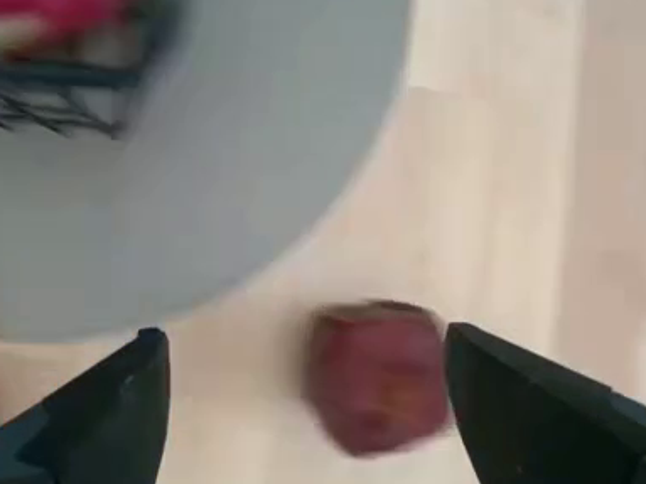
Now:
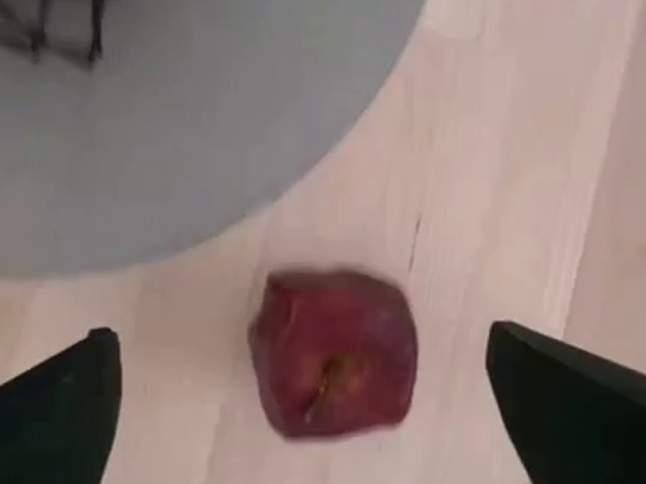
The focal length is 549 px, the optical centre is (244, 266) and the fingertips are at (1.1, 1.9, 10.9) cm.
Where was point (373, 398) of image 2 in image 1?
[419, 413]
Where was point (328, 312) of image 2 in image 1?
[378, 342]
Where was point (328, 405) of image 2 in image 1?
[387, 421]
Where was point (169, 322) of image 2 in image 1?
[215, 362]
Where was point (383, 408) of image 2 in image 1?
[426, 422]
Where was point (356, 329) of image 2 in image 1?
[404, 354]
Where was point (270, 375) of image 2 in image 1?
[333, 399]
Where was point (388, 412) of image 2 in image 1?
[429, 425]
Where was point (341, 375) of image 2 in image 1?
[394, 394]
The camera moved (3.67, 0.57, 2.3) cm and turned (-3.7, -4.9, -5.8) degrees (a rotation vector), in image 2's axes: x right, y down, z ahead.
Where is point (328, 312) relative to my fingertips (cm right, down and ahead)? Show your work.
Same point in image 1: (378, 342)
Lens distortion: small
Corrected for the turn = (378, 342) rotated by (3.7, 4.9, 5.8) degrees = (421, 323)
Parallax in x = 421 − 328 = 93 px
Pixels from centre = 421 − 244 = 177 px
Depth = (focal length × move right − pixels from centre × move ahead) / parallax = (549 × 3.67 − 177 × 2.3) / 93 = (2014.83 − 407.1) / 93 = 1607.73 / 93 = 17.3 cm
Right of the camera = (x − centre x) × depth / focal length = (328 − 244) × 17.3 / 549 = 2.6 cm
Down from the camera = (y − centre y) × depth / focal length = (312 − 266) × 17.3 / 549 = 1.4 cm
Offset = (right, down, depth) − fingertips = (2.6, 1.4, 17.3) − (1.1, 1.9, 10.9) = (1.5, -0.5, 6.4) cm
Would closing now pinch that exact spot? no
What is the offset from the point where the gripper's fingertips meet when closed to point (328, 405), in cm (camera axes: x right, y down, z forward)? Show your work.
Same point in image 1: (387, 421)
Lens distortion: small
Corrected for the turn = (387, 421) rotated by (3.7, 4.9, 5.8) degrees = (420, 403)
Parallax in x = 420 − 328 = 92 px
Pixels from centre = 420 − 244 = 176 px
Depth = (focal length × move right − pixels from centre × move ahead) / parallax = (549 × 3.67 − 176 × 2.3) / 92 = (2014.83 − 404.8) / 92 = 1610.03 / 92 = 17.5 cm
Right of the camera = (x − centre x) × depth / focal length = (328 − 244) × 17.5 / 549 = 2.7 cm
Down from the camera = (y − centre y) × depth / focal length = (405 − 266) × 17.5 / 549 = 4.4 cm
Offset = (right, down, depth) − fingertips = (2.7, 4.4, 17.5) − (1.1, 1.9, 10.9) = (1.6, 2.5, 6.6) cm
Would closing now pinch that exact spot? no
